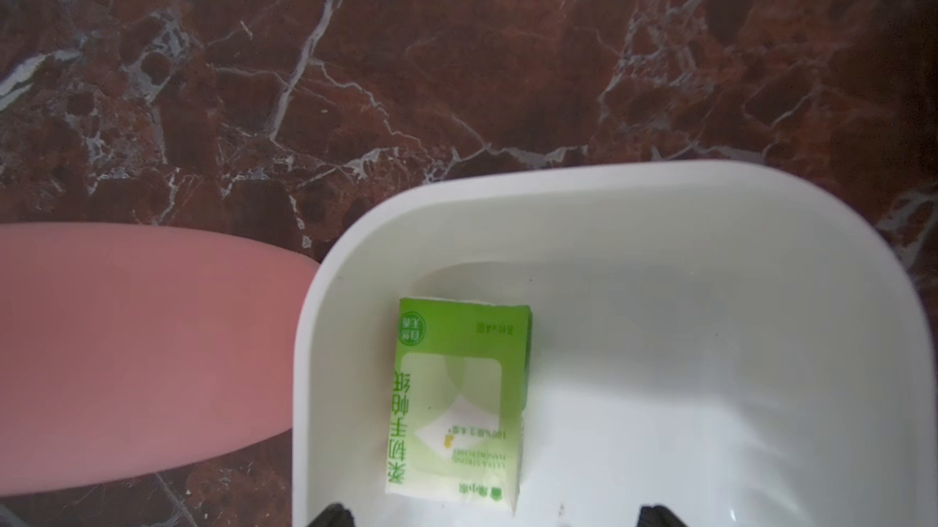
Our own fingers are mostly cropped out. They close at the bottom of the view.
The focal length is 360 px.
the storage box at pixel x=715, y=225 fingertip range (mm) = 99
